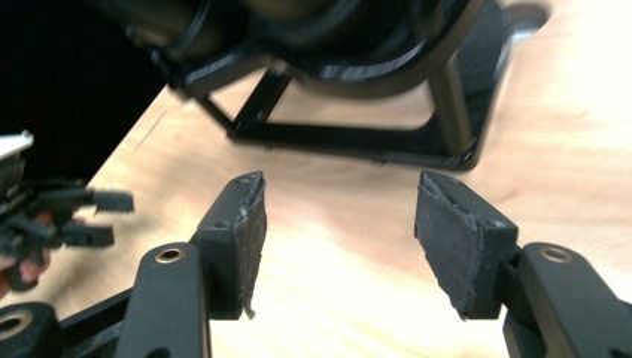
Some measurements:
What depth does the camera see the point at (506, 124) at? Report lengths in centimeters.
Looks like 22.6 cm.
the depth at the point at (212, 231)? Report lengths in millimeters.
Estimated at 68 mm.
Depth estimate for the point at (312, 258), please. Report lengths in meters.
Depth: 0.245 m.
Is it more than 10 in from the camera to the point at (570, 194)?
no
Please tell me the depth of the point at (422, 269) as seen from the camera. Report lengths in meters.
It's roughly 0.201 m from the lens.
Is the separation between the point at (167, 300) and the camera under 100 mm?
yes
